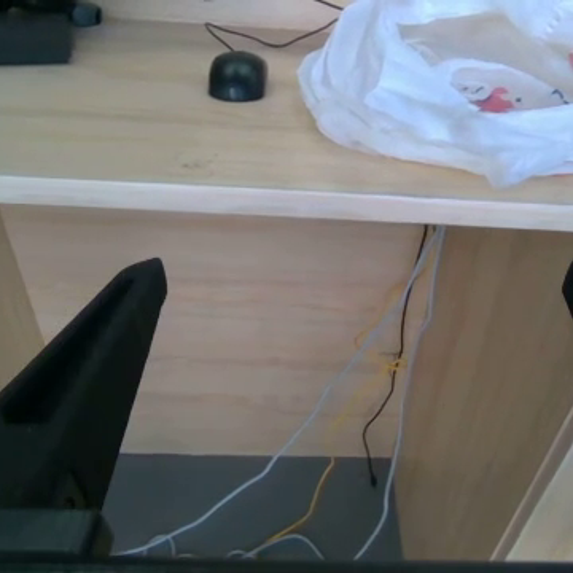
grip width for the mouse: 4.7cm
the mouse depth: 43.9cm
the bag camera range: 43.9cm
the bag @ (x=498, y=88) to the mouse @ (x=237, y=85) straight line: 22.3cm
